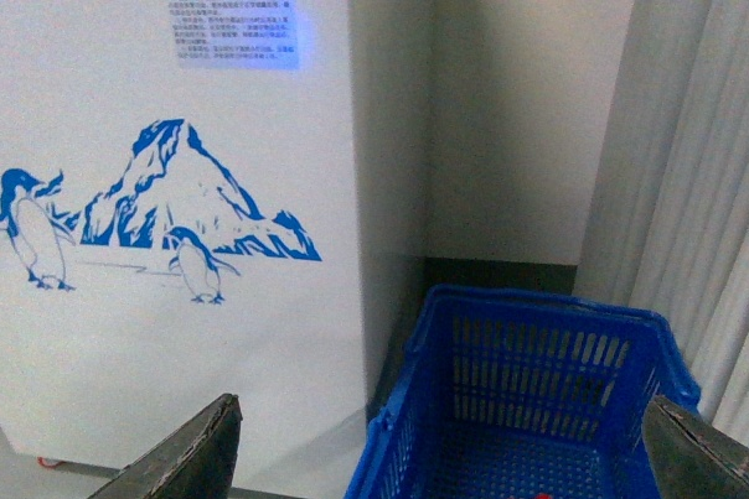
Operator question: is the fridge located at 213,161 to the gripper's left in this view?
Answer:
yes
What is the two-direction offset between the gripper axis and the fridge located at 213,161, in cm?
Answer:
left 16.3 centimeters / down 3.4 centimeters
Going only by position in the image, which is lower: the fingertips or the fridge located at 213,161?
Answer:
the fingertips
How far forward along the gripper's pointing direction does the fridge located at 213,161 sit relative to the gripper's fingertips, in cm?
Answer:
34.0 centimeters
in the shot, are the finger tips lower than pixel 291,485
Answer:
no
